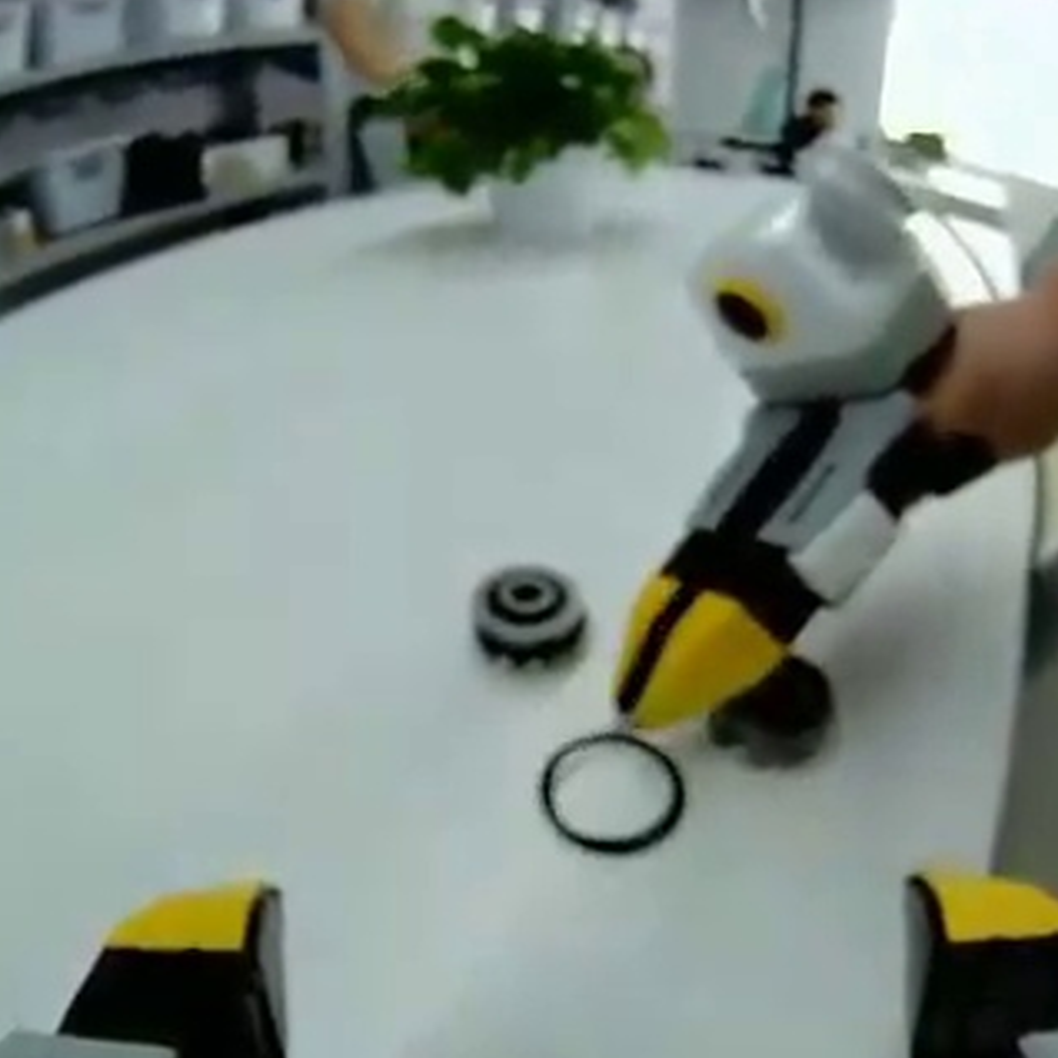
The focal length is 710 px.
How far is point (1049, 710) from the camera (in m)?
0.274
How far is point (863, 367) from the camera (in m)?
0.201
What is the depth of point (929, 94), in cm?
368.4
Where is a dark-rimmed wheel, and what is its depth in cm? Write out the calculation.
Position in the image: (527, 620)
Opposite edges: (474, 613), (587, 613)
Apparent size = 587 − 474 = 113 px
Real size ≈ 4.1 cm
Depth = focal length × real size / apparent size = 710 × 4.1 / 113 = 25.8 cm
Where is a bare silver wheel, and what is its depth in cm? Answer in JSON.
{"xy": [780, 710], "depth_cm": 22.1}
